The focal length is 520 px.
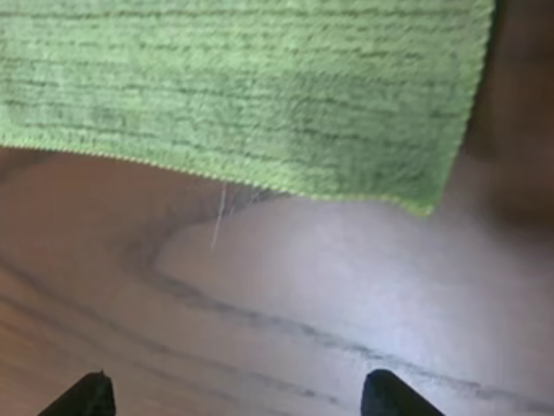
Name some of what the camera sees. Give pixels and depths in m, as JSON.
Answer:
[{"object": "cloth", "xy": [157, 44], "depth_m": 0.147}]

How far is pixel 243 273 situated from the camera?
0.15 meters

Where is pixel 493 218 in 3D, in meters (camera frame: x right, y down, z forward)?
(0.047, 0.002, 0.118)

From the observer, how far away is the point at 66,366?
21.3 centimetres

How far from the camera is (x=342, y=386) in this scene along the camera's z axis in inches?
5.86

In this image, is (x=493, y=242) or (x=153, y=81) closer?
(x=493, y=242)

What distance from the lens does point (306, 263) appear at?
0.471 ft

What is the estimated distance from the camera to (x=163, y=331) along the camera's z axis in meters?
0.18

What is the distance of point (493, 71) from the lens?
111 millimetres

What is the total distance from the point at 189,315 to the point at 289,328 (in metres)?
0.04

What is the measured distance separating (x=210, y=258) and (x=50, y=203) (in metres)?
0.07

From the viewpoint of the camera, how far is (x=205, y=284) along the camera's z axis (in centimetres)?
16.3

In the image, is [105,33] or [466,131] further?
[105,33]

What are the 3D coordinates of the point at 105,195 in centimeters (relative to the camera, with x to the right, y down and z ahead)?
(-5.9, -0.4, 17.4)

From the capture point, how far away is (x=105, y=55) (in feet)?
0.51

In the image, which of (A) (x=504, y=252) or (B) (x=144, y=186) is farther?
(B) (x=144, y=186)

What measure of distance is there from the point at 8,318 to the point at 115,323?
7.0 centimetres
